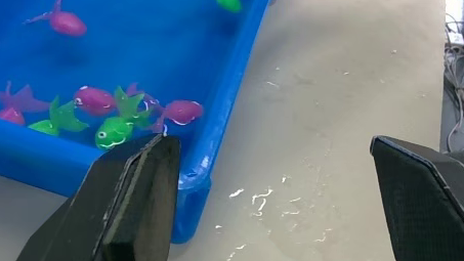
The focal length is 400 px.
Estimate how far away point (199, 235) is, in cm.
23.0
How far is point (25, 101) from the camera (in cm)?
23.3
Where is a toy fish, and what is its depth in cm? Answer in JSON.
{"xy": [15, 103], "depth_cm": 23.1}
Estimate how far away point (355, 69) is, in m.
0.348
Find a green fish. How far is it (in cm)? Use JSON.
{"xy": [60, 119], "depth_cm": 22.7}
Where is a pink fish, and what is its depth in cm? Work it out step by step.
Location: (93, 100)
Opposite edges: (77, 92), (112, 110)
Apparent span = sqrt((112 - 77)**2 + (110 - 92)**2) = 39 px
Real span ~ 2.3 cm
Depth = focal length * real span / apparent span = 400 * 2.3 / 39 = 23.6 cm
